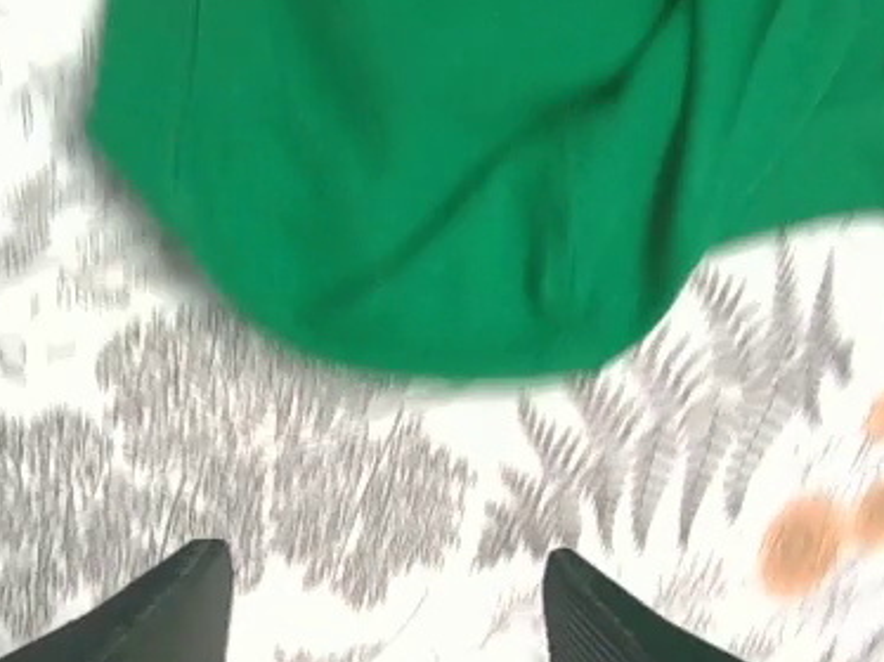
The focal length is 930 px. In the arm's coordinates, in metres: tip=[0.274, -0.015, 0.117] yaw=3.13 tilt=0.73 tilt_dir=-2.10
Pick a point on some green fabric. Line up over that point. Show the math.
Green fabric: pixel (445, 119)
Spot straight below the gripper: (221, 428)
Error right in the picture ~ 0.057 m
Error up in the picture ~ 0.078 m
Picture right, in the arm's axes = (cos(yaw), sin(yaw)) = (cos(3.13), sin(3.13)) = (-1.000, 0.012)
Picture up, in the arm's axes = (-sin(yaw), cos(yaw)) = (-0.012, -1.000)
Move = error right * picture right + error up * picture up = 0.057 * (-1.000, 0.012) + 0.078 * (-0.012, -1.000) = (-0.058, -0.077) m
New position = tip + move = (0.274, -0.015) + (-0.058, -0.077) = (0.216, -0.092) m
Distance to move = sqrt((-0.058)**2 + (-0.077)**2) = 0.096 m
Lined up before moving (within 0.02 m)? 0.096 >= 0.02, so no
